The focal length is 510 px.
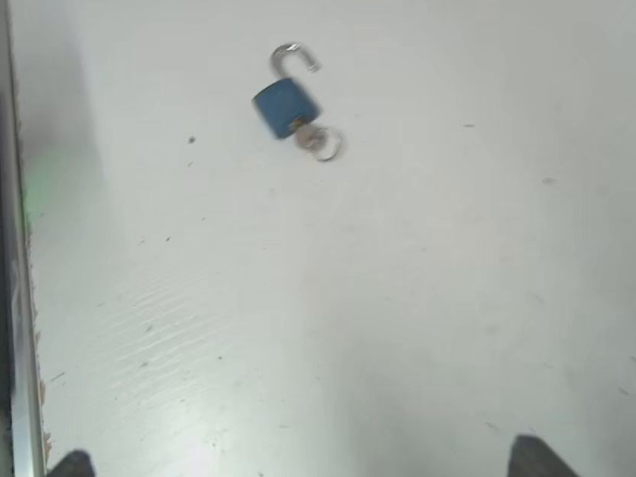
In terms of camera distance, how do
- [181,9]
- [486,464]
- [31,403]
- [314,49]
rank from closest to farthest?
[486,464], [31,403], [314,49], [181,9]

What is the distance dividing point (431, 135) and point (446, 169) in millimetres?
18

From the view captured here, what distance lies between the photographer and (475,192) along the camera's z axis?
22.1cm

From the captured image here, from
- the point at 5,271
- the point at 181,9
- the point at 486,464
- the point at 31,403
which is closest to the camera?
the point at 486,464

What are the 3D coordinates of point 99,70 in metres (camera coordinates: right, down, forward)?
(-0.128, -0.093, 0.283)

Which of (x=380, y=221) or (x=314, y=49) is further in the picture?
(x=314, y=49)

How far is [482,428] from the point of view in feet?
0.617

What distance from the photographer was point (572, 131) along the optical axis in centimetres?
22.5

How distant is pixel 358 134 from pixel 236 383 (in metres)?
0.118

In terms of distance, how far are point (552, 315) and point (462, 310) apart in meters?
0.032

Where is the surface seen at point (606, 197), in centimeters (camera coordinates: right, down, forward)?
(11.6, -1.7, 21.2)

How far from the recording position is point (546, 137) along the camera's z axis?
0.739 ft

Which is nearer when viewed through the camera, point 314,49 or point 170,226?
point 170,226

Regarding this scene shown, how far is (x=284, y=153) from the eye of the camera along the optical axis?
9.56 inches

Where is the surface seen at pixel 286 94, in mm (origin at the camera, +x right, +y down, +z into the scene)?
(-15, -68, 248)

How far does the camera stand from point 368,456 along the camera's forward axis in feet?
0.622

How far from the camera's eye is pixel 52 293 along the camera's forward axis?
23.2 centimetres

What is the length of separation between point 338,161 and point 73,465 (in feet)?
0.579

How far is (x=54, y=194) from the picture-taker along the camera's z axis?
0.834 ft

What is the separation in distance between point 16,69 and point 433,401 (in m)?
0.293

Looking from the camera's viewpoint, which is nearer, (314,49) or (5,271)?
(5,271)

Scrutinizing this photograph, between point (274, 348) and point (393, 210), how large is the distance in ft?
0.246

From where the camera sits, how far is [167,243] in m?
0.233
